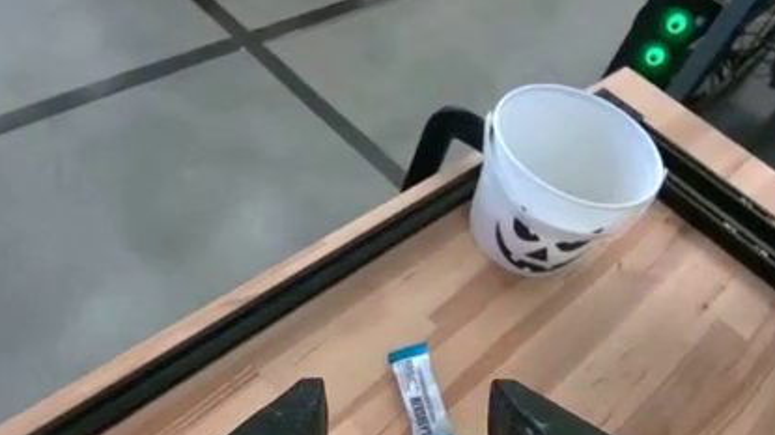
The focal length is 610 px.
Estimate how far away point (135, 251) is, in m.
1.53
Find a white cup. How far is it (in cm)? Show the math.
Pixel: (572, 176)
Edges: (471, 220), (630, 119)
Apparent span = sqrt((630 - 471)**2 + (220 - 119)**2) = 188 px
Actual span ~ 16.3 cm
Distance from the camera = focal length * actual span / apparent span = 610 * 16.3 / 188 = 52.9 cm
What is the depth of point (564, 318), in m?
0.54
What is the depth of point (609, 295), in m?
0.57
